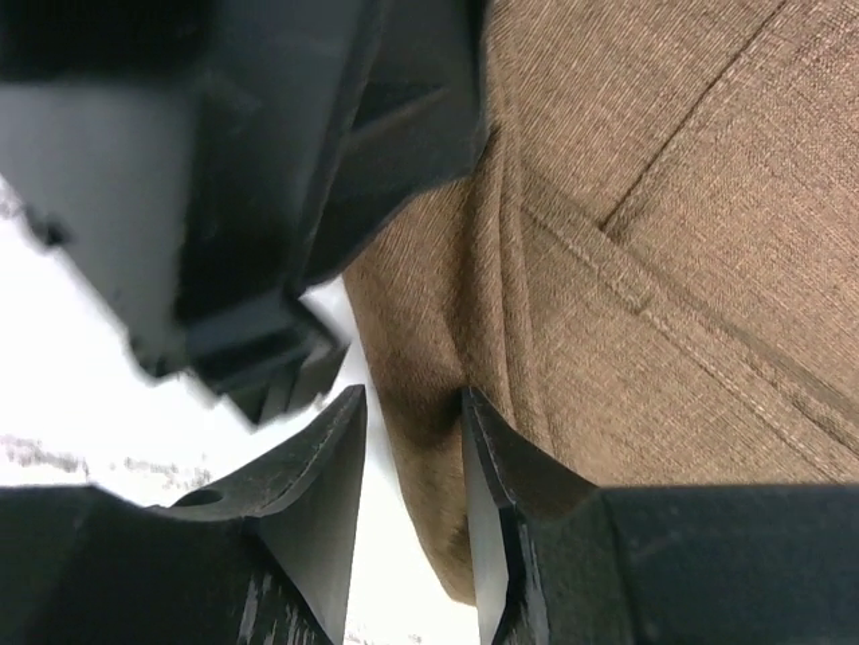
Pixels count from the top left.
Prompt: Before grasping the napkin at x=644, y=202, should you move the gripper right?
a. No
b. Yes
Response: b.

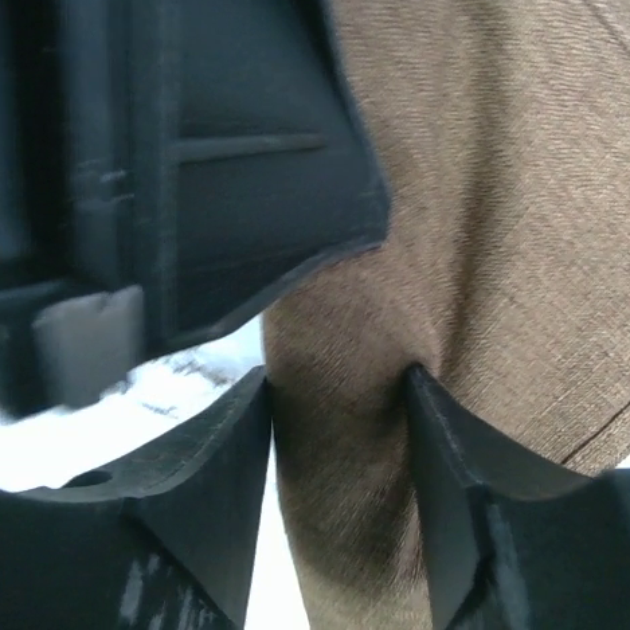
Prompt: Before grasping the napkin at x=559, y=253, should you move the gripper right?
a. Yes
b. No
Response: a.

